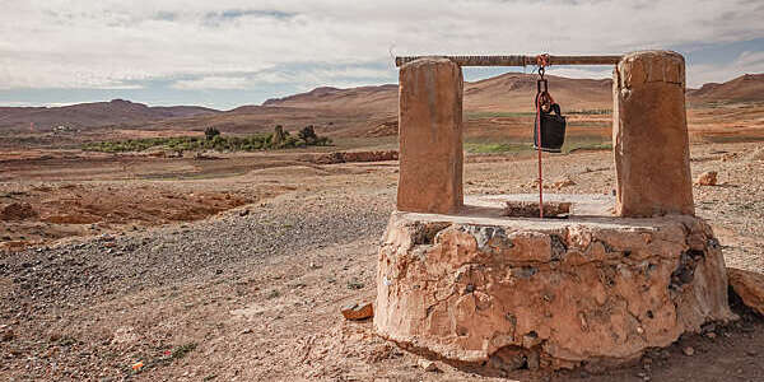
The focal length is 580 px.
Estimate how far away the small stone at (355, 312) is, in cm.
587.5
